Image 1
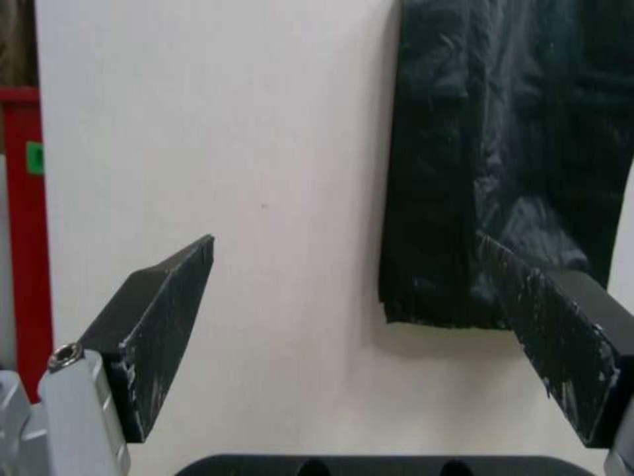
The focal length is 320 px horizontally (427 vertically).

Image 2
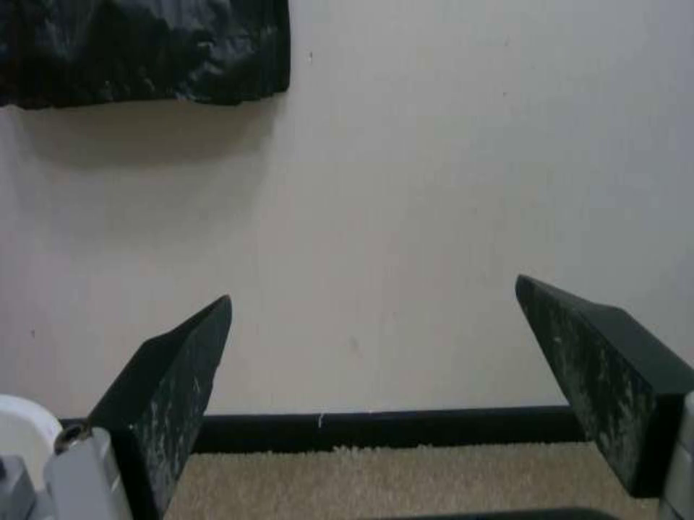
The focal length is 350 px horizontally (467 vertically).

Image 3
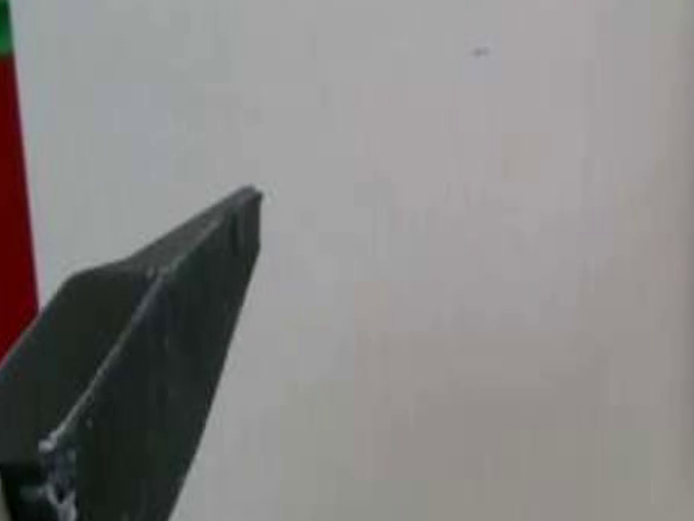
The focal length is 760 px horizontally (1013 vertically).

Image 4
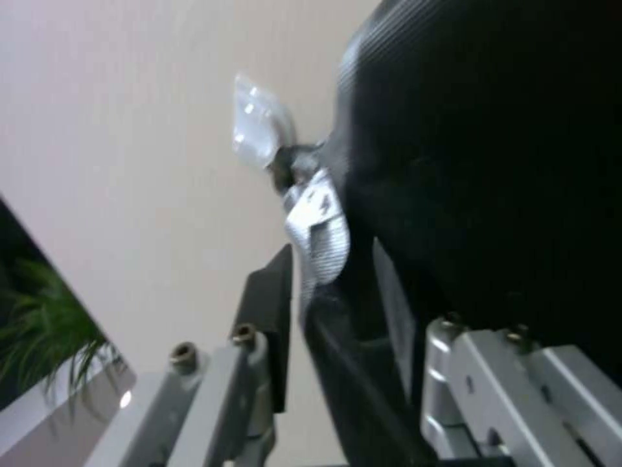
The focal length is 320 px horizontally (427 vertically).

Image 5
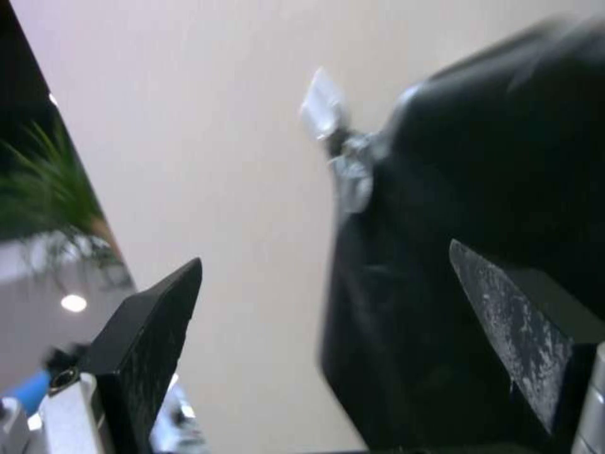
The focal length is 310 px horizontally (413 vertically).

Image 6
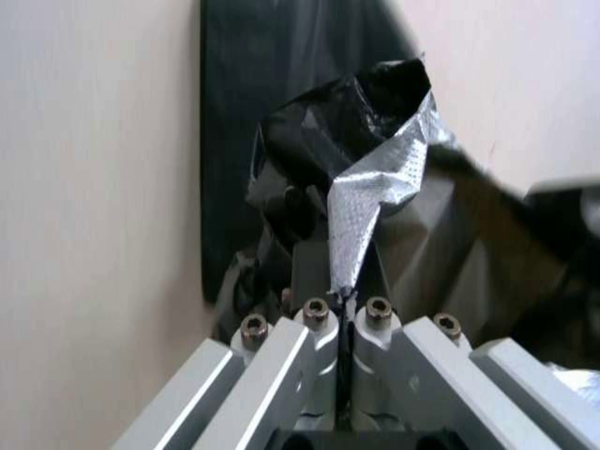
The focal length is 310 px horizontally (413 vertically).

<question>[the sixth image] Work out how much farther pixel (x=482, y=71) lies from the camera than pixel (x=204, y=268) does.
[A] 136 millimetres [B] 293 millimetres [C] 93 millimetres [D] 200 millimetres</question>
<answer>A</answer>
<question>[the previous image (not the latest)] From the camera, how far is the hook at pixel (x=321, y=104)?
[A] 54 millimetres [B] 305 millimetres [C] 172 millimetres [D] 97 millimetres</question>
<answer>B</answer>
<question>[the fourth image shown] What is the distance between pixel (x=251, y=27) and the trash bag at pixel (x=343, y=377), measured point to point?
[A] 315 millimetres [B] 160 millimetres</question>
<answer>B</answer>
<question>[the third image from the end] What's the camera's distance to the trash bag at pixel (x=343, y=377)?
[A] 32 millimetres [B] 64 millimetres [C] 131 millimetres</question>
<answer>C</answer>
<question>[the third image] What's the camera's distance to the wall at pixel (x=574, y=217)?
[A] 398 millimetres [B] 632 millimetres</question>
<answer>A</answer>
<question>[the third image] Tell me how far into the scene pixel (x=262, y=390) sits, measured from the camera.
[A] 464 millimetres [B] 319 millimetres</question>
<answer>A</answer>
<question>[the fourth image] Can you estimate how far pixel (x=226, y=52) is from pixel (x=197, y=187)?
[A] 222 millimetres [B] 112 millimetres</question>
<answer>B</answer>
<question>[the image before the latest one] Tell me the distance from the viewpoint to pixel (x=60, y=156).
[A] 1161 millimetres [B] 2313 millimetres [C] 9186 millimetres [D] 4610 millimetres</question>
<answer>A</answer>
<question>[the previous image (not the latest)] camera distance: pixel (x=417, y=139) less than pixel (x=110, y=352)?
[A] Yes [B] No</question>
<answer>B</answer>
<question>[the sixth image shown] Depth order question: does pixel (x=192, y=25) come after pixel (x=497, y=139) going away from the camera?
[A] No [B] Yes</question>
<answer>A</answer>
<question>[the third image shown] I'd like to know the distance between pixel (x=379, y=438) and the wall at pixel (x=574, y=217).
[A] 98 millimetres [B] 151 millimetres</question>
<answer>B</answer>
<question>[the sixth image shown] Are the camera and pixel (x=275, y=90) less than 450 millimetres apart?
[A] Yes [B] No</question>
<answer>A</answer>
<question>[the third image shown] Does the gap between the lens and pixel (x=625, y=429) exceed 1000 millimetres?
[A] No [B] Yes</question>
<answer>A</answer>
